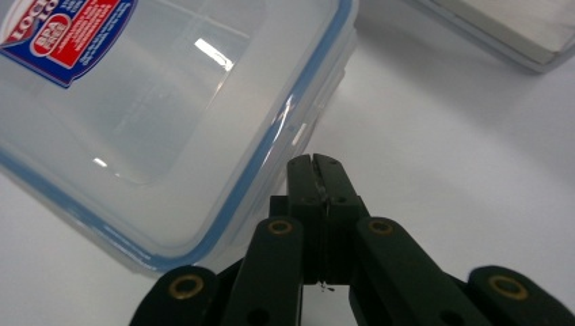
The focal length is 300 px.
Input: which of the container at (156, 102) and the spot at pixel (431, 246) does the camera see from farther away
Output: The container at (156, 102)
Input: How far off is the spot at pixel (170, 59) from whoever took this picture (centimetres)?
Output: 18.7 centimetres
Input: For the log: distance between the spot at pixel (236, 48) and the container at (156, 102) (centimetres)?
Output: 6.0 centimetres
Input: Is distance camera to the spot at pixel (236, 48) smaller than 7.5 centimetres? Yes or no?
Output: No
